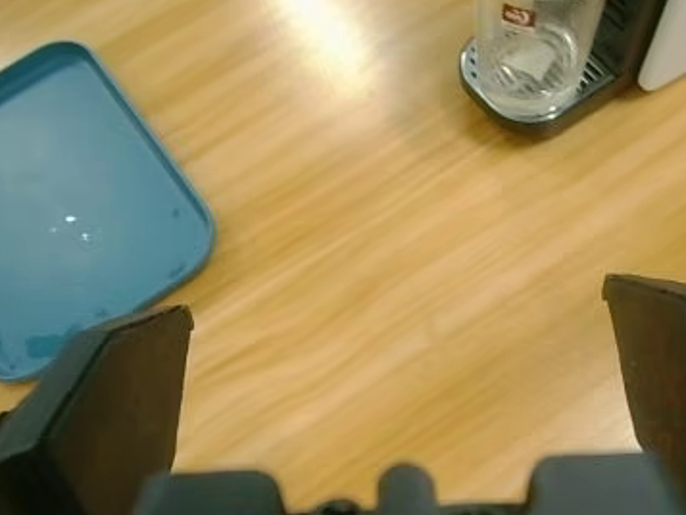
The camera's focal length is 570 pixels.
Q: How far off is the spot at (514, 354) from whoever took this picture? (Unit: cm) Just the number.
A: 31.8
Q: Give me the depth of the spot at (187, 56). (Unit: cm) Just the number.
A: 46.8
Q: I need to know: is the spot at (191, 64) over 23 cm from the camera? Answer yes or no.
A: Yes
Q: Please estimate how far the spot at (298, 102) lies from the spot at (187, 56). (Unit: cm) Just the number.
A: 10.1
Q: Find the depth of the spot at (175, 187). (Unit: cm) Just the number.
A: 41.0
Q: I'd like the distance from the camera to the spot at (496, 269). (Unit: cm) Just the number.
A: 34.5
